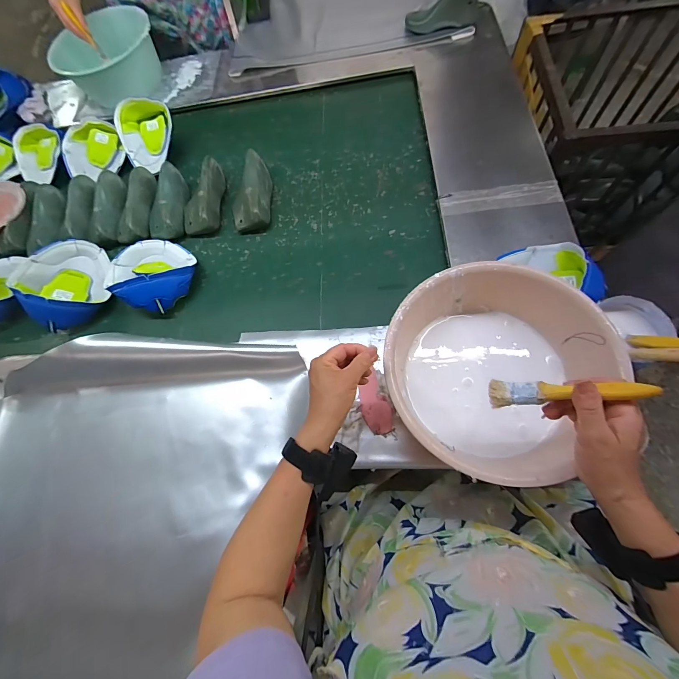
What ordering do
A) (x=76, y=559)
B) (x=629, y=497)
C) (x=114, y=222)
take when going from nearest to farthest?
(x=629, y=497)
(x=76, y=559)
(x=114, y=222)

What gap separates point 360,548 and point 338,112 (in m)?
1.05

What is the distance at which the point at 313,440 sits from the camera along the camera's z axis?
1.243 ft

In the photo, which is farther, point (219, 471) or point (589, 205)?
point (589, 205)

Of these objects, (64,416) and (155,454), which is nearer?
(155,454)

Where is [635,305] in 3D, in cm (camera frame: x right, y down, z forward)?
(45.1, -5.2, 49.3)

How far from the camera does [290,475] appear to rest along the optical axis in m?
0.37

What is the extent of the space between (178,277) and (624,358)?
2.615ft

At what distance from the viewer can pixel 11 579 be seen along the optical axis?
53.8 centimetres

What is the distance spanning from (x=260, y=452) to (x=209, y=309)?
350 millimetres

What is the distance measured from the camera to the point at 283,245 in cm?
76.7

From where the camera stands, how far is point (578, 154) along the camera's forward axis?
83.9 cm

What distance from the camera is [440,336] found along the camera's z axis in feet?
1.84

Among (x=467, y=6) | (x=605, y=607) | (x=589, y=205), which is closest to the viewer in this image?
(x=605, y=607)

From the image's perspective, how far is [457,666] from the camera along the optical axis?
223 mm

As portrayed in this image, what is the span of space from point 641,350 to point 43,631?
996mm

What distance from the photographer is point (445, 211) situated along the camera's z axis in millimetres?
704

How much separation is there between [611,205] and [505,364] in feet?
2.82

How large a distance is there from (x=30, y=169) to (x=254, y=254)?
0.85 m

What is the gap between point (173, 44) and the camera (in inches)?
44.66

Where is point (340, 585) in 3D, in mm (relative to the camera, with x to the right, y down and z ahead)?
(1, 346, 454)

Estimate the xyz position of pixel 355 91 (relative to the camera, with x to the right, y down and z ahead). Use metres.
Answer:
(0.047, -0.726, 0.947)
